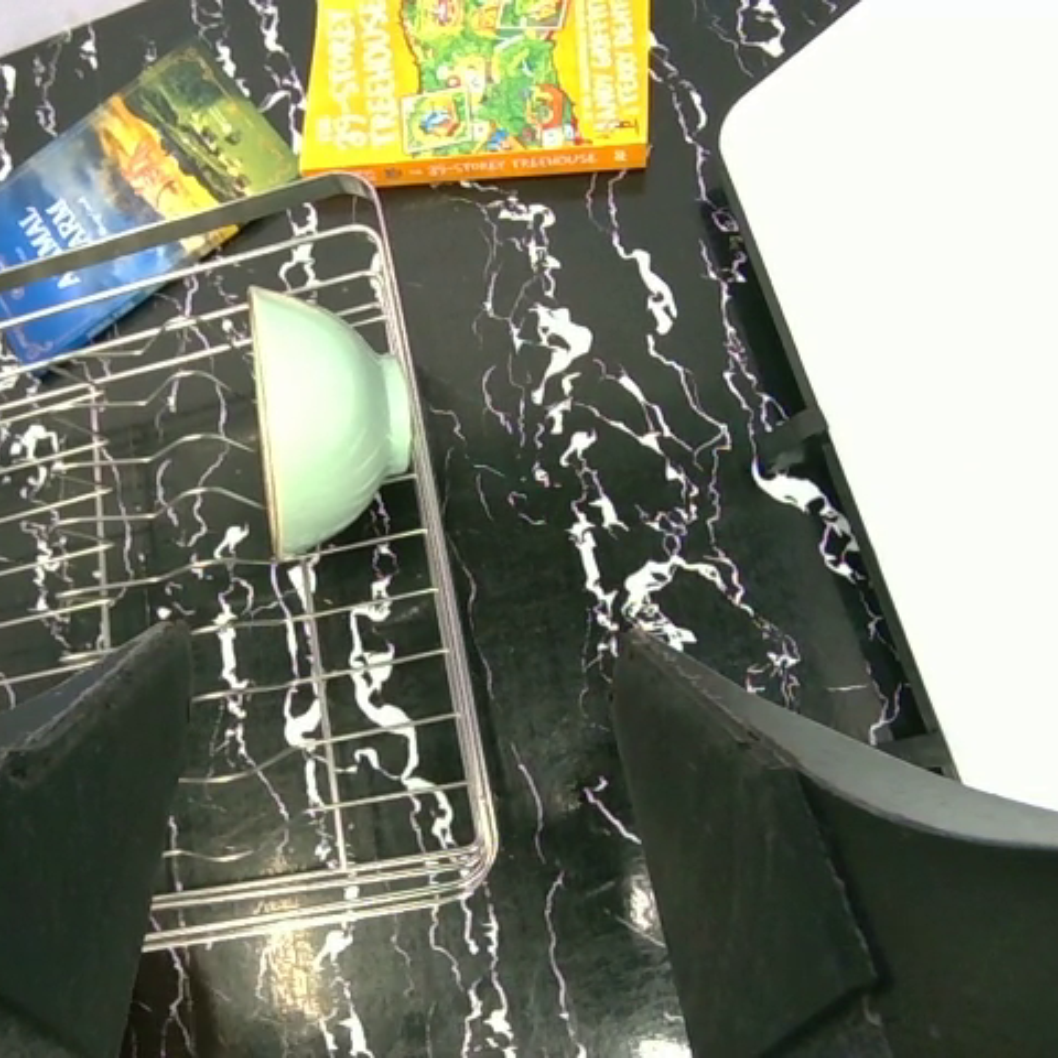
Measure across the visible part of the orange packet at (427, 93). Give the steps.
Actual span: about 19.6 cm
Opposite edges: (309, 93), (646, 93)
Span in the image = 646 - 309 = 337 px
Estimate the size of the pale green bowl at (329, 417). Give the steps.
Actual span: about 9.3 cm
Opposite edges: (323, 307), (345, 528)
Span in the image = sqrt((345 - 323)^2 + (528 - 307)^2) = 222 px
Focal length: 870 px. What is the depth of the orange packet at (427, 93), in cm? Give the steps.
Depth = focal length * actual span / span in the image = 870 * 19.6 / 337 = 50.6 cm
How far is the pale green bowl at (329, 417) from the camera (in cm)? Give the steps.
Depth = focal length * actual span / span in the image = 870 * 9.3 / 222 = 36.4 cm
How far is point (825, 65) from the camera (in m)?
0.398
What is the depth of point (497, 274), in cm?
47.8
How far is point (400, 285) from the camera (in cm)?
49.0
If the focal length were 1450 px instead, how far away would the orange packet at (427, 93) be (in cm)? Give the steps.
Depth = focal length * actual span / span in the image = 1450 * 19.6 / 337 = 84.3 cm
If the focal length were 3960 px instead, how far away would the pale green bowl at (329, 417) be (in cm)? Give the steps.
Depth = focal length * actual span / span in the image = 3960 * 9.3 / 222 = 165.9 cm
